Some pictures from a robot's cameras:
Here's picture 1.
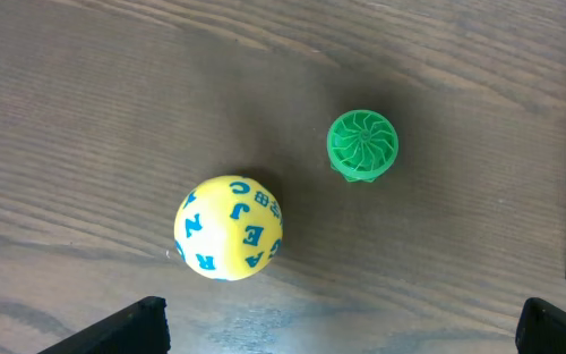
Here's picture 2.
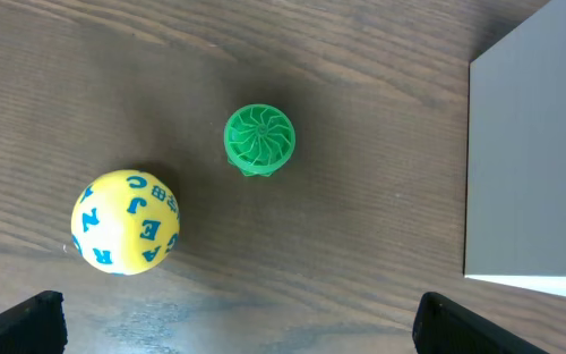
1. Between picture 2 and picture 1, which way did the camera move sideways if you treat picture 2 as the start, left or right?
Left.
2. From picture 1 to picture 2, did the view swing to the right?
Yes.
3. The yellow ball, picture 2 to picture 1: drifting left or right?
Right.
